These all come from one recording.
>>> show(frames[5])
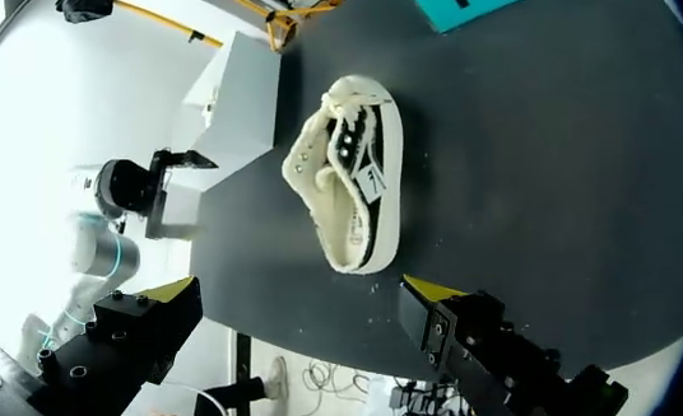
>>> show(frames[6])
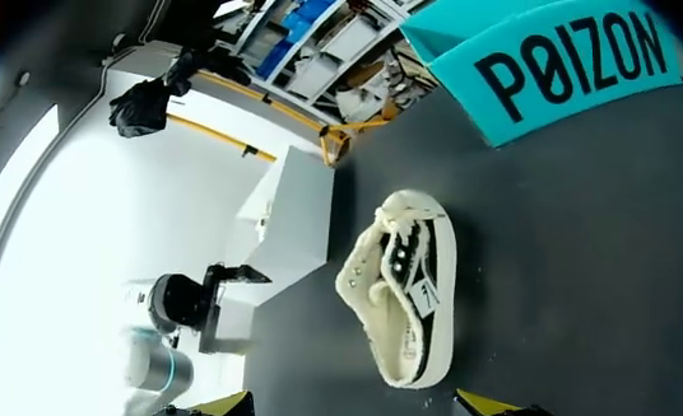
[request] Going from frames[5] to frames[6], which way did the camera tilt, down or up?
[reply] up
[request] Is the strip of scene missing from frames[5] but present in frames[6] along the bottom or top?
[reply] top
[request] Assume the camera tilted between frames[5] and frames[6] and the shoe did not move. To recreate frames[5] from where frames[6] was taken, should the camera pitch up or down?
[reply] down
